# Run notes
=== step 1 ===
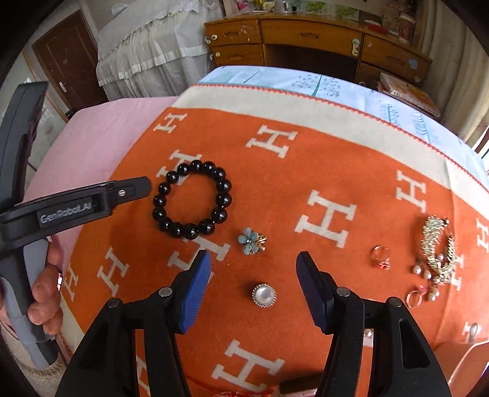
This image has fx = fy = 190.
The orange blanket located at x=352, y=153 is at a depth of 0.18 m.
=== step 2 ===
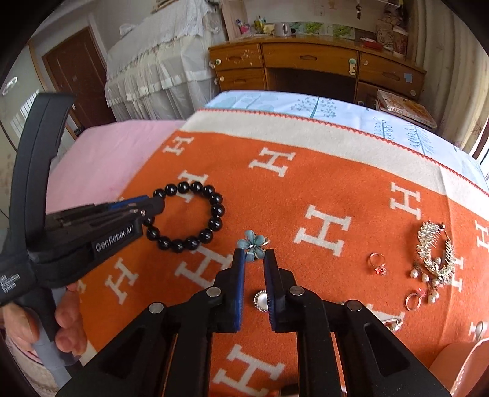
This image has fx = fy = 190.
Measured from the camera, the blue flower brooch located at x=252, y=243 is 0.13 m away.
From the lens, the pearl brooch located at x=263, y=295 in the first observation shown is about 0.13 m away.
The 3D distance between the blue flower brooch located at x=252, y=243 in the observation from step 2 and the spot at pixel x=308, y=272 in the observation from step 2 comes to 0.06 m.
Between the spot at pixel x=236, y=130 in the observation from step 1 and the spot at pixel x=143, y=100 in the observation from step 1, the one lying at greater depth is the spot at pixel x=143, y=100 in the observation from step 1.
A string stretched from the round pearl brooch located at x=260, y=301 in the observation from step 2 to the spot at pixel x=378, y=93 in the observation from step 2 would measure 0.87 m.
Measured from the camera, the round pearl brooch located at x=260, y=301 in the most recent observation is 0.14 m away.
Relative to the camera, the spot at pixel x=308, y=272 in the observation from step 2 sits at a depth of 0.15 m.
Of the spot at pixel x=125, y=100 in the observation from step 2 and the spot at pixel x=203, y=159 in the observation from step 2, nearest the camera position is the spot at pixel x=203, y=159 in the observation from step 2.
